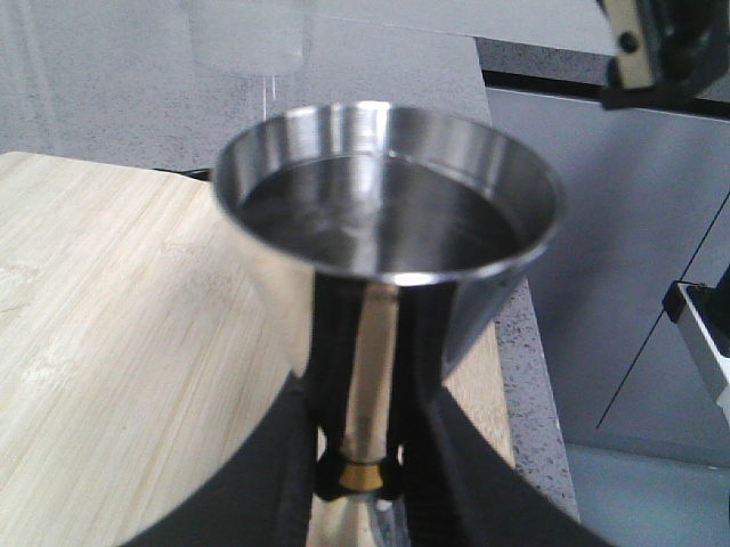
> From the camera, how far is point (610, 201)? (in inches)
32.3 in
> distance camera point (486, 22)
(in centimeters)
76.9 cm
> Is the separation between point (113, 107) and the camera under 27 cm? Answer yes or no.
no
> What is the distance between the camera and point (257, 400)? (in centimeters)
20.6 cm
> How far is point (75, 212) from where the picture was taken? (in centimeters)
28.9 cm
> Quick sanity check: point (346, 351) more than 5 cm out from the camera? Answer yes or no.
yes
